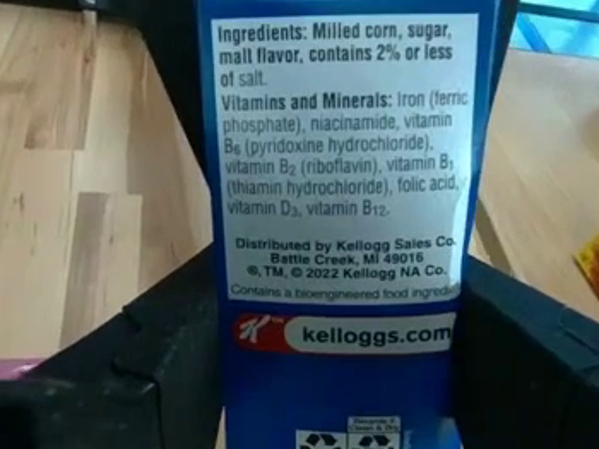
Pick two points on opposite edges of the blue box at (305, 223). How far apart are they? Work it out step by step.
True span ≈ 3.8 cm
Endpoints: (214, 223), (471, 223)
Span in the image = 471 - 214 = 257 px
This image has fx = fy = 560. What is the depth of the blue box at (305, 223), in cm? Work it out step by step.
Distance = focal length × true span / span in the image = 560 × 3.8 / 257 = 8.3 cm
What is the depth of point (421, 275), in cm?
8.3
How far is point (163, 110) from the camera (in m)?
0.48
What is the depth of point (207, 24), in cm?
7.5
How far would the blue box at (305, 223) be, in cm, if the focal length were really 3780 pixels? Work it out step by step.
Distance = focal length × true span / span in the image = 3780 × 3.8 / 257 = 55.9 cm
